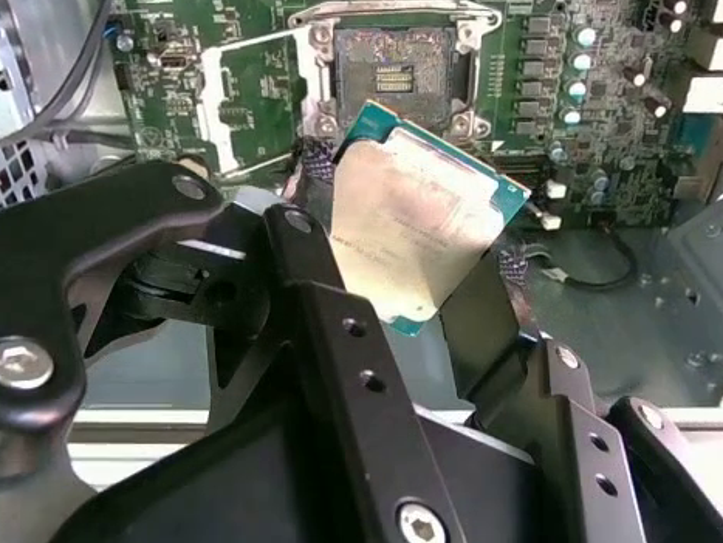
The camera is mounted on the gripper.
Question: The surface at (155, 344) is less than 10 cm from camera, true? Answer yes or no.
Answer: no

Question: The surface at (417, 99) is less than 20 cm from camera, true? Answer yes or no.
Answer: no

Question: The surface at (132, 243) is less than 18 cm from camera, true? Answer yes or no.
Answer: yes

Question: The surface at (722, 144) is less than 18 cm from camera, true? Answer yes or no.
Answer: no

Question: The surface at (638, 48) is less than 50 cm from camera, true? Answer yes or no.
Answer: yes

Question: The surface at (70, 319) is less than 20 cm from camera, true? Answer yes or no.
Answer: yes

